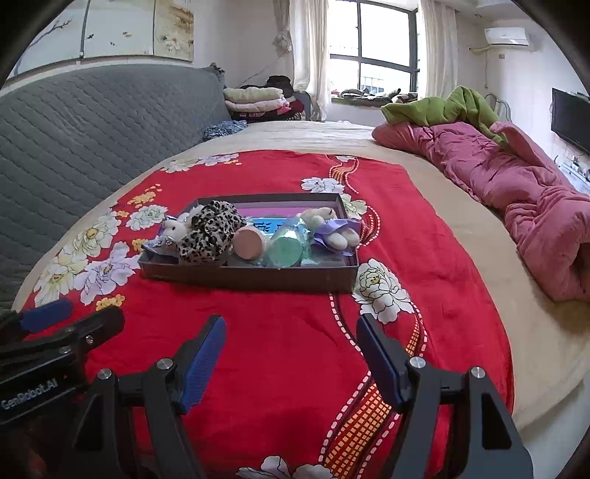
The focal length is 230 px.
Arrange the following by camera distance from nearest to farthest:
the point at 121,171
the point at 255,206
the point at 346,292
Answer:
the point at 346,292, the point at 255,206, the point at 121,171

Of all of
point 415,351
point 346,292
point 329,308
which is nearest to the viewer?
point 415,351

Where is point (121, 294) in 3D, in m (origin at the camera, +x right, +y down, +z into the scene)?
(-0.246, 0.052, 0.255)

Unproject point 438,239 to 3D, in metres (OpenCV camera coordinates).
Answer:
(0.259, -0.033, 0.341)

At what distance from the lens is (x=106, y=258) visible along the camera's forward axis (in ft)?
1.096

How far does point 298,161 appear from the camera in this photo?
2.091 ft

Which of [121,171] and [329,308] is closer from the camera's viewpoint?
[329,308]

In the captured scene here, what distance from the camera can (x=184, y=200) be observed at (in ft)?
1.590

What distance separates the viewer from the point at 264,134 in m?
1.132

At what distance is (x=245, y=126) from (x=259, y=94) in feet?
1.357

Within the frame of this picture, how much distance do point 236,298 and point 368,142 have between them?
106.4 centimetres

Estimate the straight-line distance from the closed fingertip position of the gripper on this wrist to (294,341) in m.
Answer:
0.102

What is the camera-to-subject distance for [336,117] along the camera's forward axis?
2395 mm

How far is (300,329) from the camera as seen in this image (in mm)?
231

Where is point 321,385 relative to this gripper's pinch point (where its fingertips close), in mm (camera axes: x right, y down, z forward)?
(24, 78, 50)

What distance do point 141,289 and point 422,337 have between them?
0.348m

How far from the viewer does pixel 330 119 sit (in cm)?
241.6

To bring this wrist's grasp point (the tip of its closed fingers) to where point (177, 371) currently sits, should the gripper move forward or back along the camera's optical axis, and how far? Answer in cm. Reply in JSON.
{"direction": "back", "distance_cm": 6.0}

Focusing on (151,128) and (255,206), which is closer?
(255,206)

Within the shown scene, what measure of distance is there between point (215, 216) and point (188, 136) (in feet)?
3.723

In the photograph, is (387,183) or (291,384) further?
(387,183)

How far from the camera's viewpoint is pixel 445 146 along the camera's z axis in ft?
2.210

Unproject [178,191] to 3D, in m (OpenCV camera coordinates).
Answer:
(-0.301, -0.175, 0.524)

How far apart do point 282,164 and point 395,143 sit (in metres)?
0.646

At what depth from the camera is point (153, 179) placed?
1.948 ft

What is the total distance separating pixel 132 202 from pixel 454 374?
26.68 inches

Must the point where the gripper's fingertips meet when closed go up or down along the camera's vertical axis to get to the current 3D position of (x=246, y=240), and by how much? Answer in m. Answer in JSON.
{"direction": "up", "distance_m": 0.057}
